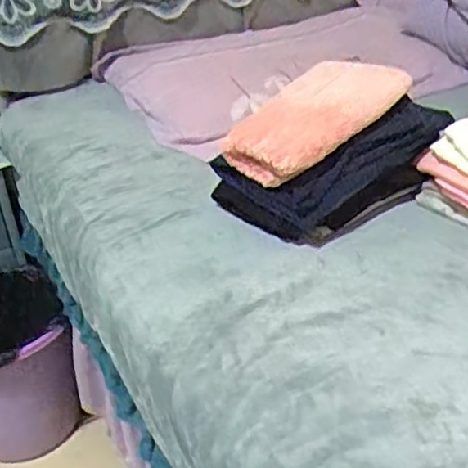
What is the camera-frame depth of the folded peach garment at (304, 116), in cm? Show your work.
Edges: (241, 172), (388, 66)
Physical size parallel to the image plane ≈ 22.7 cm
Size in pixels = √((388 − 241)² + (172 − 66)²) = 181 px
Focal length ≈ 640 px
Depth = focal length × physical size / size in pixels = 640 × 22.7 / 181 = 80.3 cm
